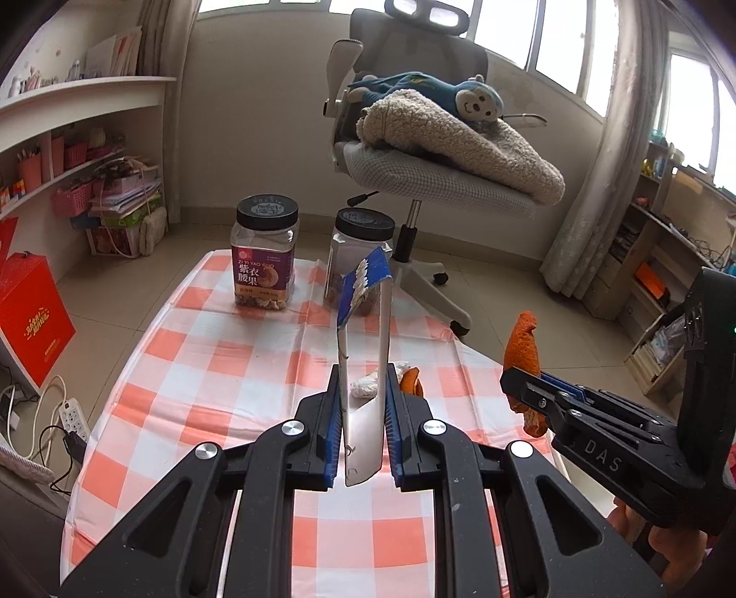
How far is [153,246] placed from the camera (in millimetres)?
965

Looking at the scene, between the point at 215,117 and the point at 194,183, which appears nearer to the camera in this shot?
the point at 215,117

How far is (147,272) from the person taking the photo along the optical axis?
86.1 centimetres

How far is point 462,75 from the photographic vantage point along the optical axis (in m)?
0.707

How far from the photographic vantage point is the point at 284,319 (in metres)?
0.443

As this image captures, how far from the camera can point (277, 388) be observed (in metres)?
0.342

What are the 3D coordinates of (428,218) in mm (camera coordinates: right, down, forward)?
(320, -419, 1317)

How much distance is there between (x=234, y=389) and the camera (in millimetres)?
324

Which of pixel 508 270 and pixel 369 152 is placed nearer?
pixel 369 152

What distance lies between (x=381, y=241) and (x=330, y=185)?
906 millimetres

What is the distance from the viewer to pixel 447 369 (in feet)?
1.371

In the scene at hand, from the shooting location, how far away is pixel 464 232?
1.365 m

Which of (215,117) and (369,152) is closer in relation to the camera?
(369,152)

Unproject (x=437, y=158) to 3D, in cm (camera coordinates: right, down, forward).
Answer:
(15.0, -29.2, 49.8)

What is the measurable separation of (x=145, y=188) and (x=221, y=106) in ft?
1.565

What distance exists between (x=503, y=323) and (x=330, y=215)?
0.894 m

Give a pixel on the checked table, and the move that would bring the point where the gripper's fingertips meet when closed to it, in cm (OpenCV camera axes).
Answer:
[229, 368], offset (-17.9, 5.1, 21.7)

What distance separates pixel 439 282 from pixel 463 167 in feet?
2.228

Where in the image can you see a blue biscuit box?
[363,349]
